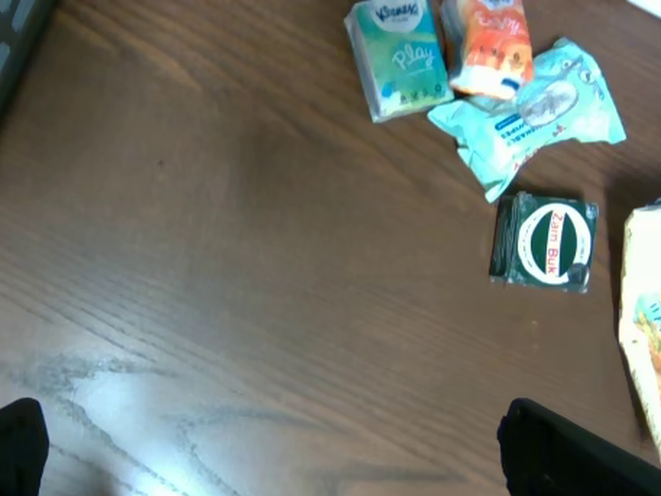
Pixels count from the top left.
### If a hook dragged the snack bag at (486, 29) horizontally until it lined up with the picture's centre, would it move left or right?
left

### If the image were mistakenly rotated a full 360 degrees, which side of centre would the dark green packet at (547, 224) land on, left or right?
right

